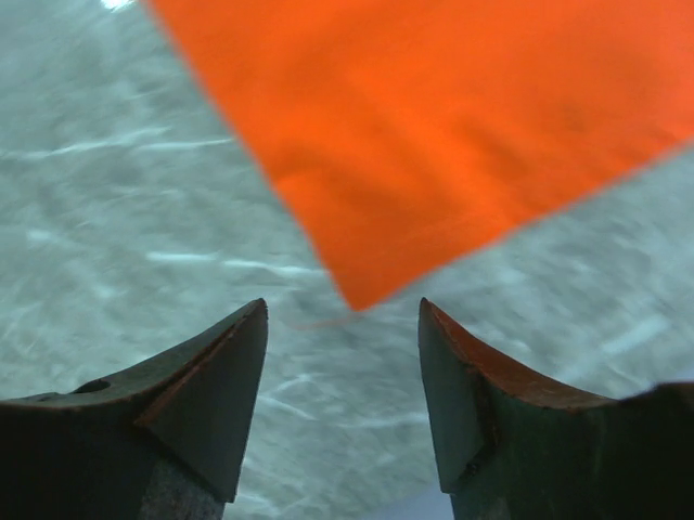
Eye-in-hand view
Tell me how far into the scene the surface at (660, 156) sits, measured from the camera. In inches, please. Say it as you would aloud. Six inches.
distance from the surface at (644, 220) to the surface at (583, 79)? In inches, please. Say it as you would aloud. Three inches.
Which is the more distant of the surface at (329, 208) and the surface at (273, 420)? The surface at (273, 420).
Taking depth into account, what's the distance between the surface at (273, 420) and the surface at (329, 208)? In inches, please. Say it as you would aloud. Four inches.
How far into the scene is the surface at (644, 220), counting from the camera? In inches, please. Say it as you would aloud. Seven inches.
